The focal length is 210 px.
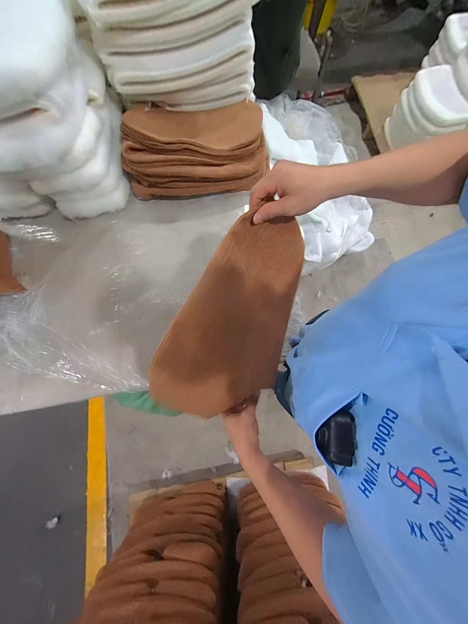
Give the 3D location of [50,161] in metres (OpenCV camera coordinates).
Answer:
(-0.452, -0.370, 0.511)

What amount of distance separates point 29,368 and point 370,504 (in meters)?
0.837

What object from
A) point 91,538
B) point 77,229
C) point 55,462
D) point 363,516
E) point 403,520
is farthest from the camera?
point 55,462

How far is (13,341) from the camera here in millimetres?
631

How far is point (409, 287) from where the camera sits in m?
0.230

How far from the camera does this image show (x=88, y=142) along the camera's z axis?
0.563 m

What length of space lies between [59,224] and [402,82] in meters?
2.528

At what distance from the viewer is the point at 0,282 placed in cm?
61.8

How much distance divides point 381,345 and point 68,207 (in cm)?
92.4

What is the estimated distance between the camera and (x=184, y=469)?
1.228 metres

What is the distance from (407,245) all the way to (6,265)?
89.28 inches

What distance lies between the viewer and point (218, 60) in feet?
2.192

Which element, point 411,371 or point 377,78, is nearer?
point 411,371

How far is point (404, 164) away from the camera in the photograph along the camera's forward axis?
0.978 ft

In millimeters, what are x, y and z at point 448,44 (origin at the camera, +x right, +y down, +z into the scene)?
(1404, -1749, 1363)

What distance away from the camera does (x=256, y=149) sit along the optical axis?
2.230 ft

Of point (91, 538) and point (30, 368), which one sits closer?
point (30, 368)

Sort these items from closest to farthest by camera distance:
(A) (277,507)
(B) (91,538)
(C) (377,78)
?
1. (A) (277,507)
2. (B) (91,538)
3. (C) (377,78)

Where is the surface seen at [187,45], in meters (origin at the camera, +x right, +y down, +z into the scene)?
(-0.141, -0.804, 0.627)

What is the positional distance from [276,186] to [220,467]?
4.670 ft

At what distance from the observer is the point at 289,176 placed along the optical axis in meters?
0.311

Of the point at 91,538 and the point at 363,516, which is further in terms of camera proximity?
the point at 91,538

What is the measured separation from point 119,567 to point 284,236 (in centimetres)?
123.8
